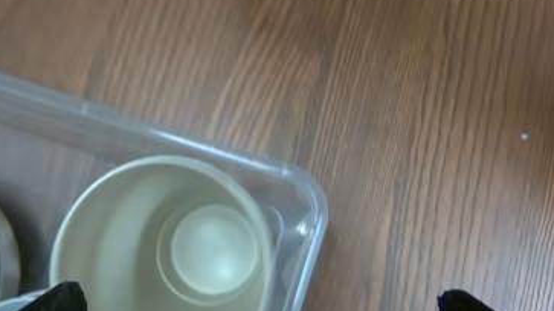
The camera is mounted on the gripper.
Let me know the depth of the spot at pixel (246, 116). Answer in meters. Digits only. 0.423
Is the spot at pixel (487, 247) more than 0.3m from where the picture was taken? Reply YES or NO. YES.
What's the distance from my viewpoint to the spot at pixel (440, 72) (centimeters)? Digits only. 43.2
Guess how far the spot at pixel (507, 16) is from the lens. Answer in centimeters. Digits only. 44.0
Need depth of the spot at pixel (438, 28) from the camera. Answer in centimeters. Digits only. 43.7
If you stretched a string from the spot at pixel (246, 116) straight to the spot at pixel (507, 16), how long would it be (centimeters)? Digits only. 25.0
